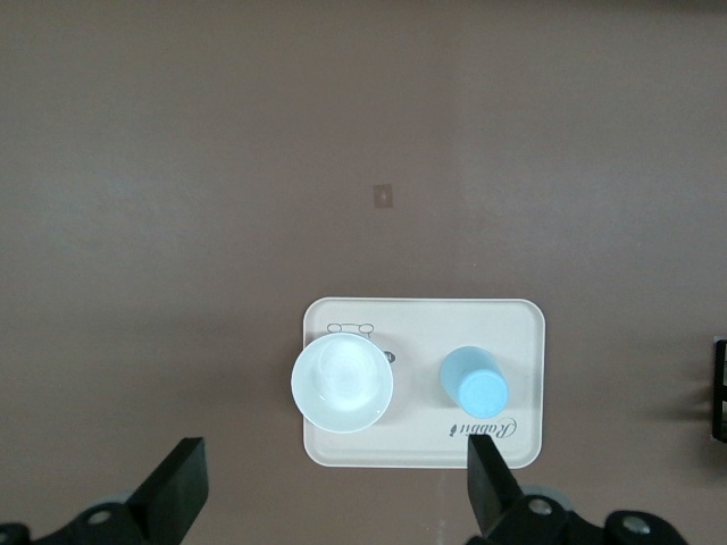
Estimate the light blue cup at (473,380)'s position minus the fingertip point, component-wise along the camera axes x right, y down, z forward, in mm. (126, 51, 317)
